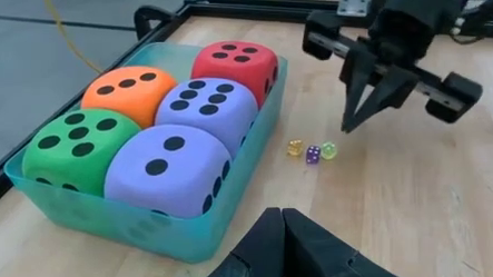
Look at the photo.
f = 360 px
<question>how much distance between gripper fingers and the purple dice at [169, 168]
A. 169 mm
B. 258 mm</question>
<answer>A</answer>
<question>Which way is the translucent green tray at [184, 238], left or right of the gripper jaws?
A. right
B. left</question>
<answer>B</answer>
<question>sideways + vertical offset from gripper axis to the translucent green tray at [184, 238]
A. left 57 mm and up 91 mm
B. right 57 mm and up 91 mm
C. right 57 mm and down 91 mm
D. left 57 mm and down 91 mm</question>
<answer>D</answer>
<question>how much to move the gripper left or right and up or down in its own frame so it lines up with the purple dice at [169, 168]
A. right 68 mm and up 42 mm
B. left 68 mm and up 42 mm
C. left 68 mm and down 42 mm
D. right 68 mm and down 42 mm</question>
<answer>C</answer>
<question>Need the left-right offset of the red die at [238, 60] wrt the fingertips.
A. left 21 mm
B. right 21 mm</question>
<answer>A</answer>
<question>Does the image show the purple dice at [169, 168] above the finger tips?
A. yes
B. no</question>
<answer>A</answer>
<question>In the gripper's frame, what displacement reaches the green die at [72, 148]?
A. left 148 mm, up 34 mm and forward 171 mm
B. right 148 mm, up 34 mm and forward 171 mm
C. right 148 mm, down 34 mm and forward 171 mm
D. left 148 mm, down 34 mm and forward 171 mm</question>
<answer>D</answer>
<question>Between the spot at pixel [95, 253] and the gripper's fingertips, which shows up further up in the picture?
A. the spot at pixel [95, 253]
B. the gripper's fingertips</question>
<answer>B</answer>
